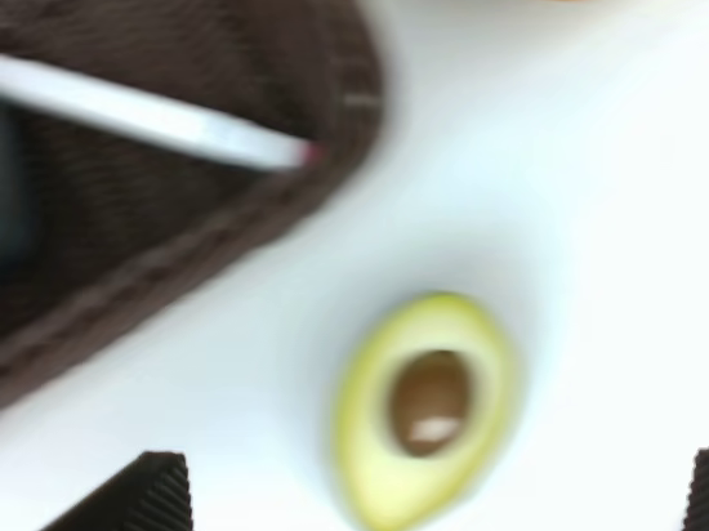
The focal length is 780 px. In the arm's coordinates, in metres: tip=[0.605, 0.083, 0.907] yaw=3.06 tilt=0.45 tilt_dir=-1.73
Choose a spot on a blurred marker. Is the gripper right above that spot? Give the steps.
Blurred marker: at (156, 115)
Going straight down, the gripper lands at: (414, 393)
Error right in the image ~ -0.094 m
Error up in the image ~ 0.102 m
Image right, in the arm's axes = (cos(yaw), sin(yaw)) = (cos(3.06), sin(3.06)) = (-0.997, 0.082)
Image up, in the arm's axes = (-sin(yaw), cos(yaw)) = (-0.082, -0.997)
Move = error right * image right + error up * image up = -0.094 * (-0.997, 0.082) + 0.102 * (-0.082, -0.997) = (0.085, -0.109) m
Goal = tip + move = (0.605, 0.083) + (0.085, -0.109) = (0.690, -0.026) m
Length of the move = sqrt(0.085**2 + (-0.109)**2) = 0.138 m
Lined up (within 0.02 m)? 0.138 >= 0.02, so no
